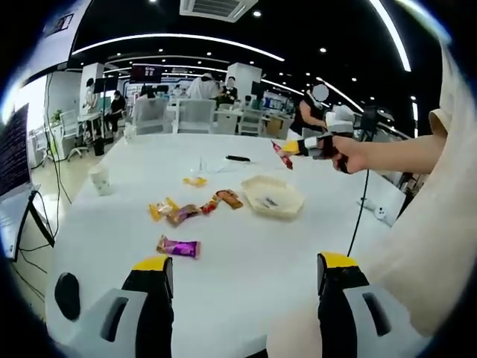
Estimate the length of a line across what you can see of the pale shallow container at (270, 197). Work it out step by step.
True size ≈ 20.5 cm
Edges: (242, 187), (301, 207)
Apparent size = √((301 - 242)² + (207 - 187)²) = 62 px
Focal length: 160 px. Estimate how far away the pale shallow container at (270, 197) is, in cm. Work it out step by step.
Depth = focal length × true size / apparent size = 160 × 20.5 / 62 = 52.9 cm
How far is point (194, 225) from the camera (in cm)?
36.1
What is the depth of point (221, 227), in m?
0.376
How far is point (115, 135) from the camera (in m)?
2.859
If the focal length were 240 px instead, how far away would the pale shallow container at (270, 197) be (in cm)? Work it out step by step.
Depth = focal length × true size / apparent size = 240 × 20.5 / 62 = 79.4 cm
